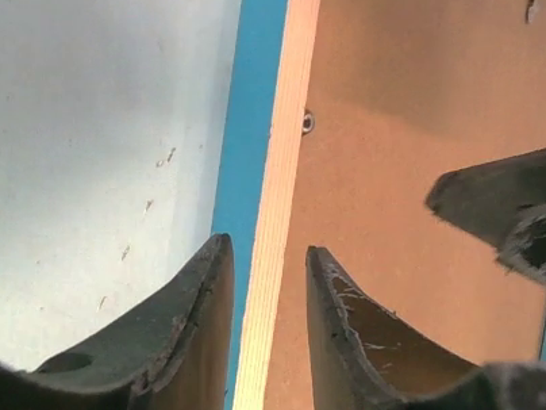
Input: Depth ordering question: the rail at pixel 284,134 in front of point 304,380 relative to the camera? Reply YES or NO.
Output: YES
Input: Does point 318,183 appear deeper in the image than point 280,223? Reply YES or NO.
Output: YES
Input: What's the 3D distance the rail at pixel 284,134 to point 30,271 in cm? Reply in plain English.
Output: Best guess: 8.2 cm.
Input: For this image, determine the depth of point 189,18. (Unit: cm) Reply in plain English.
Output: Close to 16.9 cm.
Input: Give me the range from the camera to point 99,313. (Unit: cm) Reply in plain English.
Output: I'd say 16.3 cm.
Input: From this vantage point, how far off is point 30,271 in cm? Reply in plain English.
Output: The depth is 14.6 cm.
